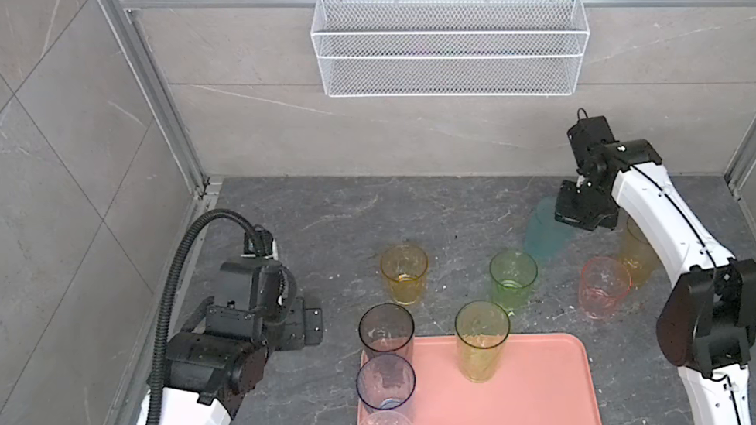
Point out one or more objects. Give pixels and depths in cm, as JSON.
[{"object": "dark grey tall glass", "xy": [381, 324], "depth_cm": 84.3}, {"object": "green short glass", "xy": [511, 279], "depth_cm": 104.7}, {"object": "yellow short glass", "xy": [406, 282], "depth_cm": 97.2}, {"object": "white wire mesh basket", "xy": [473, 52], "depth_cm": 96.5}, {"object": "pink short glass", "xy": [600, 288], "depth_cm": 104.1}]
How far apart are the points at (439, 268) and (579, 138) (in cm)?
37.6
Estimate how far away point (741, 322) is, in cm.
63.9
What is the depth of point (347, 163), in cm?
125.0
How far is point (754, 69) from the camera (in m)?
1.071
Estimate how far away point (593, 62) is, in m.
1.059
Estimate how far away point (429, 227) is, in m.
1.150
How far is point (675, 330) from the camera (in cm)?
65.3
